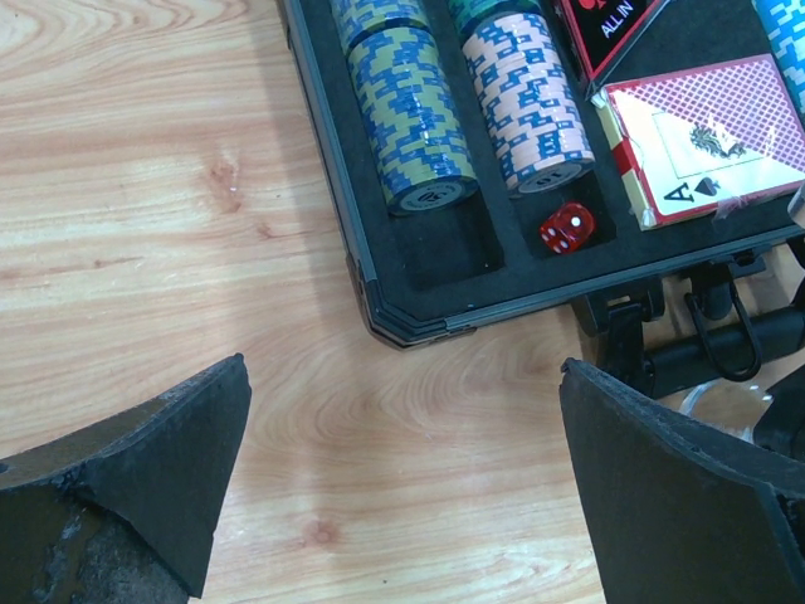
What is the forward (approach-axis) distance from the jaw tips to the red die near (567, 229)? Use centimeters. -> Along the gripper's pointing direction, the red die near (567, 229) lies ahead of the fingertips by 9.2 cm.
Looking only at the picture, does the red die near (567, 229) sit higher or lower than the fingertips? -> In the picture, the red die near (567, 229) appears higher than the fingertips.
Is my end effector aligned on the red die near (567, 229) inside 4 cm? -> No
